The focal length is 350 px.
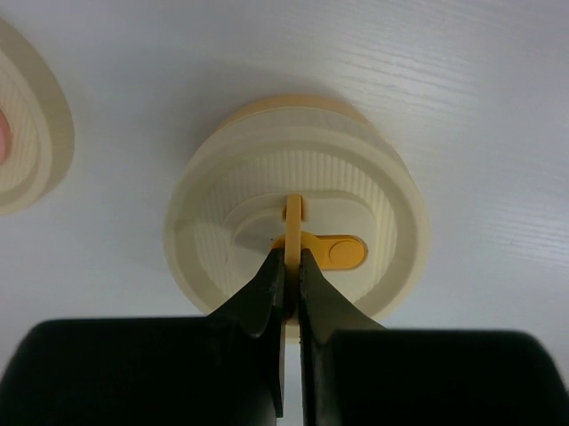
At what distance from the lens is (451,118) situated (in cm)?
18.3

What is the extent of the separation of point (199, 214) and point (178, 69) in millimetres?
78

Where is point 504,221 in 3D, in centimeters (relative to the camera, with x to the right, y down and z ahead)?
(13.5, 0.5, 21.5)

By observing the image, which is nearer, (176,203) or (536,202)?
(176,203)

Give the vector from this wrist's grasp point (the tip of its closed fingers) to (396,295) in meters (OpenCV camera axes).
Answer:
(0.048, 0.018, 0.010)

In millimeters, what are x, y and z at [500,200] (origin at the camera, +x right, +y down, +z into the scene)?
(127, -8, 207)

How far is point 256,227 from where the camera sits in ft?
0.470

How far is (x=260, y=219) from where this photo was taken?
5.54 inches

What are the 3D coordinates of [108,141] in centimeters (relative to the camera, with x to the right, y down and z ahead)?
(-10.0, -4.0, 19.1)

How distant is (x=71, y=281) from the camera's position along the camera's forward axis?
244mm

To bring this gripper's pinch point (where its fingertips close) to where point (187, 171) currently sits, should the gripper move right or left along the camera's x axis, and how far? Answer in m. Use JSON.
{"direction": "left", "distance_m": 0.042}

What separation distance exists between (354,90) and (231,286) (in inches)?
4.55

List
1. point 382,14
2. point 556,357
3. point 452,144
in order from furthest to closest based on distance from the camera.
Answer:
point 556,357
point 452,144
point 382,14

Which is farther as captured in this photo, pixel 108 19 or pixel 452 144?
pixel 452 144

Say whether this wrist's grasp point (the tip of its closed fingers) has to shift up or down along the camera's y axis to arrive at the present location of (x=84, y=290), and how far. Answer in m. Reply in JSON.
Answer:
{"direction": "down", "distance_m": 0.037}

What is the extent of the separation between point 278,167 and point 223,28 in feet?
0.263

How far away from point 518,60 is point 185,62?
16.3 cm

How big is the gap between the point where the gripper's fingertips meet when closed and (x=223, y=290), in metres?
0.043

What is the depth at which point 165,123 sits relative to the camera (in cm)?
18.5

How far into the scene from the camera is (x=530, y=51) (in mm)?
166

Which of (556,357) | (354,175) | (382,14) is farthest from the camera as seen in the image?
(556,357)

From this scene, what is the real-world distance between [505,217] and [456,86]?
0.304 ft

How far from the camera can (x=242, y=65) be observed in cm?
17.0

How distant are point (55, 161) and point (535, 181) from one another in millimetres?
270

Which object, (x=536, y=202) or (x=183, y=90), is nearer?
(x=183, y=90)

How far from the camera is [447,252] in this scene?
228 millimetres

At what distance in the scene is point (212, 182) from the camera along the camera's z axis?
0.451 ft
